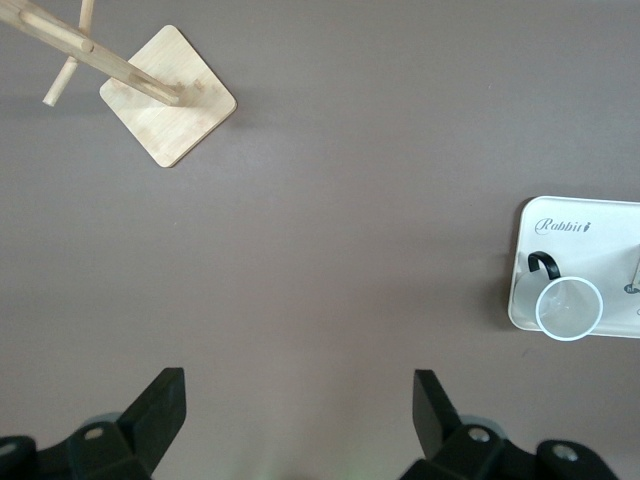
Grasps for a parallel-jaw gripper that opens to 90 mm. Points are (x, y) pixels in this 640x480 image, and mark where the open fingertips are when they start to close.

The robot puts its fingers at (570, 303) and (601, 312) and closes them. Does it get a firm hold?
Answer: Yes

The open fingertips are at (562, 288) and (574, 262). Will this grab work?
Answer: Yes

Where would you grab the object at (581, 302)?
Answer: [[563, 257], [564, 293]]

